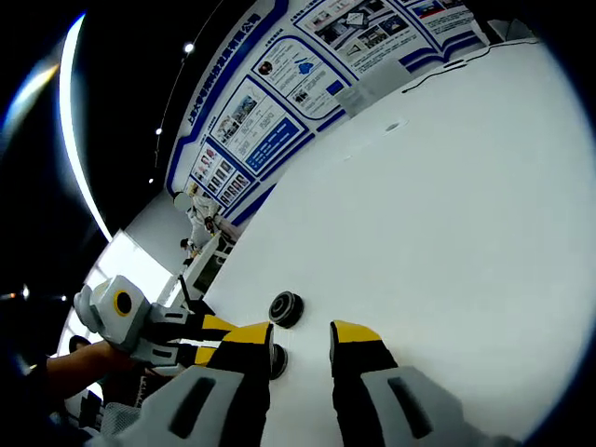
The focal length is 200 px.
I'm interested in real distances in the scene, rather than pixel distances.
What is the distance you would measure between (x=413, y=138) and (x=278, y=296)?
34.1 cm

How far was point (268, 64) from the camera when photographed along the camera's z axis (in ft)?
5.177

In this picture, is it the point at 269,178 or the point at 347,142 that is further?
the point at 269,178

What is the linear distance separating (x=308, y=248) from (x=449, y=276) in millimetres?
216

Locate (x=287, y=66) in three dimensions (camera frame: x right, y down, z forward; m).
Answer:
(-0.157, -1.760, 1.567)

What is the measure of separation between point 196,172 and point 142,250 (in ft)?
6.430

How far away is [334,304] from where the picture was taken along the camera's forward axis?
184 millimetres

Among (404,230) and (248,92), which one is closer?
(404,230)

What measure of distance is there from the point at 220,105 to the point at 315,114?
1.295 meters

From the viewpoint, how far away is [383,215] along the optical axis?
0.221m

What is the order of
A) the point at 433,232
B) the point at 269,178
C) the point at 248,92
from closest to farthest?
the point at 433,232 < the point at 248,92 < the point at 269,178

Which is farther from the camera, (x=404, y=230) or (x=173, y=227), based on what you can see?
(x=173, y=227)

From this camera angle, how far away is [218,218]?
7.239 ft

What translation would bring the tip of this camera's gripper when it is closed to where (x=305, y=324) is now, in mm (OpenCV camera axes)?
(0, 38, 66)

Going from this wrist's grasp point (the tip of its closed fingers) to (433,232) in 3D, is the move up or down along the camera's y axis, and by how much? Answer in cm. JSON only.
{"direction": "up", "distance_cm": 6.0}

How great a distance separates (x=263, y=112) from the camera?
2060mm

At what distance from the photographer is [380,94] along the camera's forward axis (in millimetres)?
770

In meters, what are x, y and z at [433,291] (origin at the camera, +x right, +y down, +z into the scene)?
(0.096, 0.045, 0.115)

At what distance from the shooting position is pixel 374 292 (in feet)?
0.520

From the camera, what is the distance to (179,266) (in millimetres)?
3422

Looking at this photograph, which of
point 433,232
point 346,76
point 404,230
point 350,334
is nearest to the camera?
point 350,334

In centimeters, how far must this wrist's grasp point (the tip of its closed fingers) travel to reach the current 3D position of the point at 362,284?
7.4

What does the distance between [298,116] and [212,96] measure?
48.96 inches

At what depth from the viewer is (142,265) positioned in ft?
9.494

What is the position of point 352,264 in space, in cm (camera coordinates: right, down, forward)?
(5.5, 3.6, 20.7)

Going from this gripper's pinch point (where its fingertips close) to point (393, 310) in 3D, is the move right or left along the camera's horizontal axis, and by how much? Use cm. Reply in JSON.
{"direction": "right", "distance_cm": 6.7}

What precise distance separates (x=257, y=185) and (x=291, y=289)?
9.553 feet
